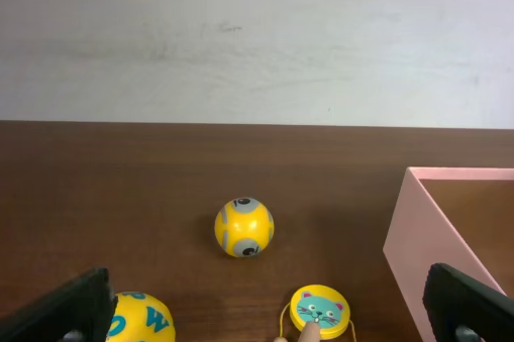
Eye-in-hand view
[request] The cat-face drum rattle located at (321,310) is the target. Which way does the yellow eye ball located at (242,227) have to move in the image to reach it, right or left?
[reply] Right.
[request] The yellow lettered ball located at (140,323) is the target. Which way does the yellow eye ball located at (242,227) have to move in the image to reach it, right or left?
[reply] Left.
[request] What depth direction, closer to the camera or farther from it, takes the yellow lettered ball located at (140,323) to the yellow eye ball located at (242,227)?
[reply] Farther.
